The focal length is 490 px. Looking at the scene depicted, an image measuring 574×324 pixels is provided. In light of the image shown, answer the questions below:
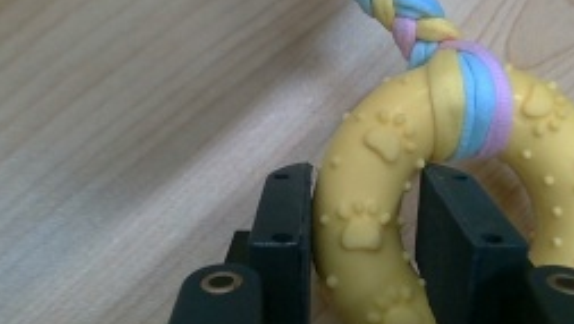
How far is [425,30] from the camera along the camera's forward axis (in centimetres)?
9.6

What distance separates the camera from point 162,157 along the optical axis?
0.425ft

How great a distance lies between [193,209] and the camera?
0.412ft

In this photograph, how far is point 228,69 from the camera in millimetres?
137

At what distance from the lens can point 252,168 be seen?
0.422 feet

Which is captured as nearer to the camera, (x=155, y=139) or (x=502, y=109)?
(x=502, y=109)

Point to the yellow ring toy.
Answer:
(361, 227)

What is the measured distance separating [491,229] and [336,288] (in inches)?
1.13

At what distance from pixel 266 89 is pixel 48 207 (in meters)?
0.063

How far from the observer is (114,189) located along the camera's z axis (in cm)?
12.8

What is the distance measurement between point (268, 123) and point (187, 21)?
0.038 meters

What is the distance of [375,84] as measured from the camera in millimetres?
135

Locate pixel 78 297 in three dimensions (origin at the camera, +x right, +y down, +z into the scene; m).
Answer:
(-0.050, 0.033, 0.120)

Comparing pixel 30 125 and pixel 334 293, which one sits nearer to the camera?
pixel 334 293

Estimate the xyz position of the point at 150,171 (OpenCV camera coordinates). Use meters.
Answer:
(-0.035, 0.002, 0.129)

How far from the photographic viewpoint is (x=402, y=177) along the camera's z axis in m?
0.089
